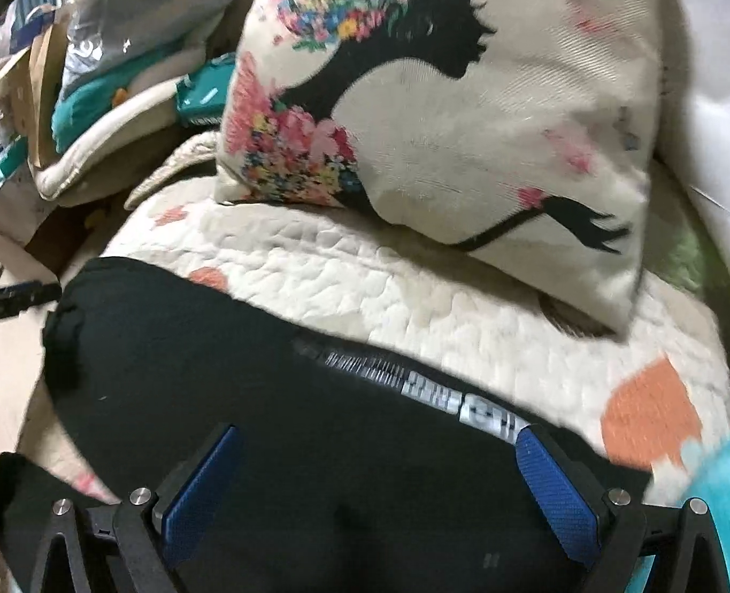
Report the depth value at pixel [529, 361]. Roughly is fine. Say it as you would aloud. one hundred eighty-four millimetres
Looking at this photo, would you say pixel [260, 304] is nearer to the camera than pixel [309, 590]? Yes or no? no
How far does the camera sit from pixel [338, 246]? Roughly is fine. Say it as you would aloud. two hundred forty-five millimetres
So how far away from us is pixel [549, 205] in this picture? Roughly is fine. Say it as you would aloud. one hundred fifty-six millimetres
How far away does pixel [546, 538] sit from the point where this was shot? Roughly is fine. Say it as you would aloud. one hundred seven millimetres
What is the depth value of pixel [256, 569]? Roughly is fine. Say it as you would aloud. one hundred eleven millimetres
